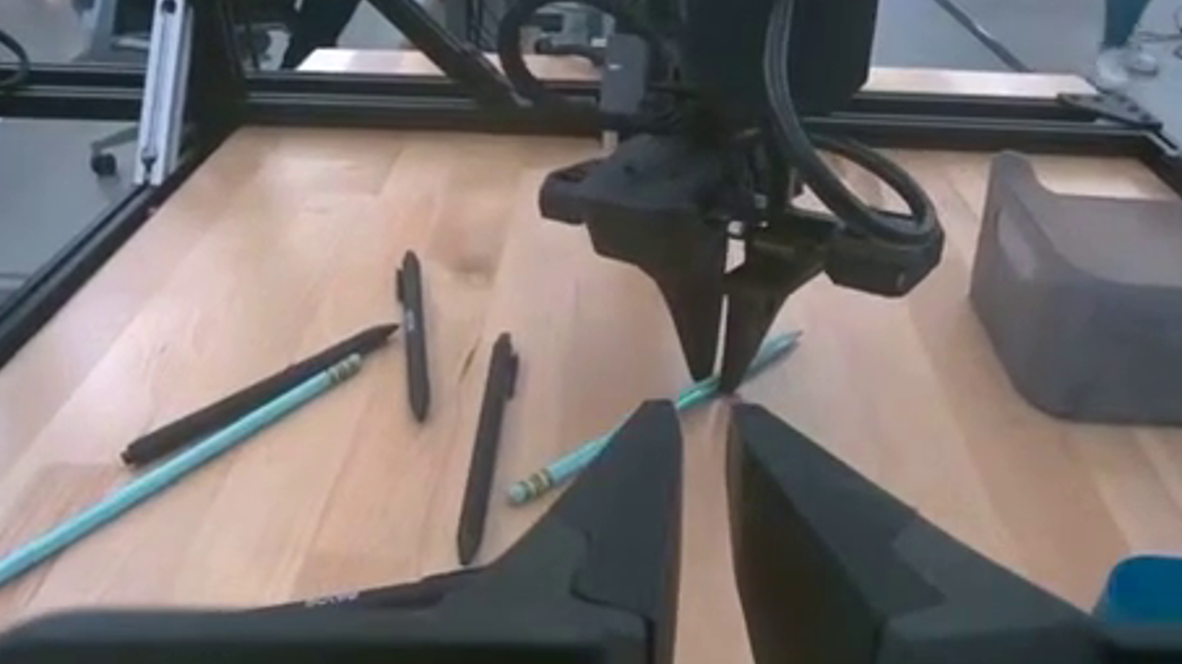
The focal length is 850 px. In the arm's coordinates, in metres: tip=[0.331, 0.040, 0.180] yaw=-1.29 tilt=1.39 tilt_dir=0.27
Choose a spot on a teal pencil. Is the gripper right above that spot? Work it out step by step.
Teal pencil: pixel (162, 477)
Spot straight below the gripper: below the picture
Gap right in the picture ~ -0.196 m
Gap up in the picture ~ 0.186 m
Picture right, in the arm's axes = (cos(yaw), sin(yaw)) = (cos(-1.29), sin(-1.29)) = (0.277, -0.961)
Picture up, in the arm's axes = (-sin(yaw), cos(yaw)) = (0.961, 0.277)
Move = gap right * picture right + gap up * picture up = -0.196 * (0.277, -0.961) + 0.186 * (0.961, 0.277) = (0.124, 0.240) m
Goal = tip + move = (0.331, 0.040) + (0.124, 0.240) = (0.455, 0.280) m
Length of the move = sqrt(0.124**2 + 0.240**2) = 0.270 m
Lined up (within 0.02 m)? 0.270 >= 0.02, so no
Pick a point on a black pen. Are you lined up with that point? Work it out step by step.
Black pen: pixel (503, 363)
Spot straight below the gripper: below the picture
Gap right in the picture ~ -0.063 m
Gap up in the picture ~ 0.270 m
Picture right, in the arm's axes = (cos(yaw), sin(yaw)) = (cos(-1.29), sin(-1.29)) = (0.277, -0.961)
Picture up, in the arm's axes = (-sin(yaw), cos(yaw)) = (0.961, 0.277)
Move = gap right * picture right + gap up * picture up = -0.063 * (0.277, -0.961) + 0.270 * (0.961, 0.277) = (0.242, 0.135) m
Goal = tip + move = (0.331, 0.040) + (0.242, 0.135) = (0.573, 0.175) m
Length of the move = sqrt(0.242**2 + 0.135**2) = 0.277 m
Lined up (within 0.02 m)? 0.277 >= 0.02, so no
